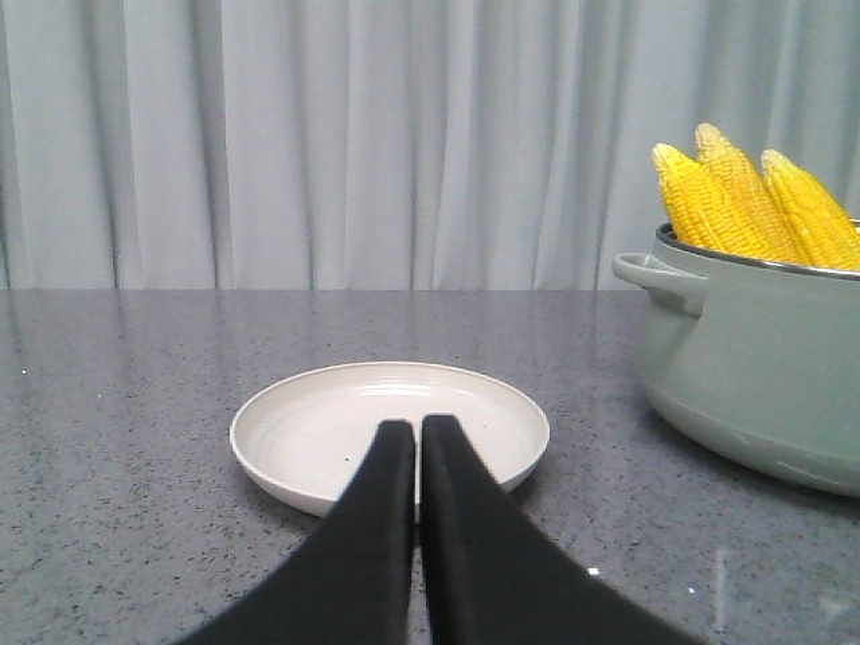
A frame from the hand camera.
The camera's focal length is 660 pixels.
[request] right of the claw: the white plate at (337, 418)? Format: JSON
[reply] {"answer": false}
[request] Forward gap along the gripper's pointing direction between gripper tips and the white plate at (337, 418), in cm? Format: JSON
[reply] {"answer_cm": 29.6}
